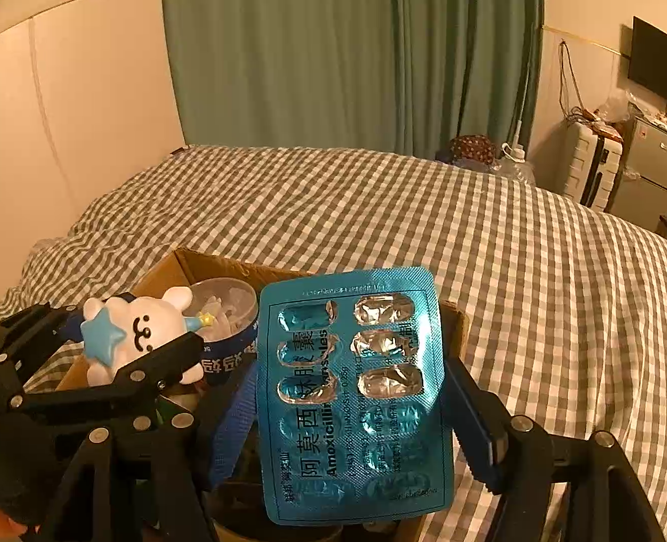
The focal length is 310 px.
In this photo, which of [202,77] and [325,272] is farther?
[202,77]

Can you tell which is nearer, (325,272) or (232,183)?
(325,272)

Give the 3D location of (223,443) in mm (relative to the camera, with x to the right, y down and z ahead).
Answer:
(-31, 47, 73)

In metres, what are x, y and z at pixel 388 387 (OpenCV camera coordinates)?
(0.018, 0.039, 0.099)

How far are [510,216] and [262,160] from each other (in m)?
0.44

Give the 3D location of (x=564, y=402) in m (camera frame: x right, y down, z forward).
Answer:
(0.184, 0.106, 0.183)

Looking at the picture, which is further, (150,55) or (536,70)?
(536,70)

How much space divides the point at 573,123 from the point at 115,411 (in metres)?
1.90

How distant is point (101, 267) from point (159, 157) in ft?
1.28

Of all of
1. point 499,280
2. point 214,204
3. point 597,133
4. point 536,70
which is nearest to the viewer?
point 499,280

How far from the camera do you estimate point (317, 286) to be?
0.12m

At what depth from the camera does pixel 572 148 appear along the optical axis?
3.816 feet

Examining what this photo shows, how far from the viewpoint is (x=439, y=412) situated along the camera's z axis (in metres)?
0.09

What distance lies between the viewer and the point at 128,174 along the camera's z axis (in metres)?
0.57

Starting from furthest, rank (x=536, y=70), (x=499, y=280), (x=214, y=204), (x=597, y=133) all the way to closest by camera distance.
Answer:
(x=536, y=70) > (x=597, y=133) > (x=214, y=204) > (x=499, y=280)

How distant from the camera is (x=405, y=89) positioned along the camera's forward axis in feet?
5.83

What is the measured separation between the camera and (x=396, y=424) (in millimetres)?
94

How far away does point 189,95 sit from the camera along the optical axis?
0.68 metres

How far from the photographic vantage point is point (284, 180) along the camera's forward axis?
47.7 centimetres

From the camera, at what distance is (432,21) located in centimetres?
143.2

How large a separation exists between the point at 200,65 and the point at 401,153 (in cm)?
169.3

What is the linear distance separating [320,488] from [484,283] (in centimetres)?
25.9

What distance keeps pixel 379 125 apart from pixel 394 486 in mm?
1977
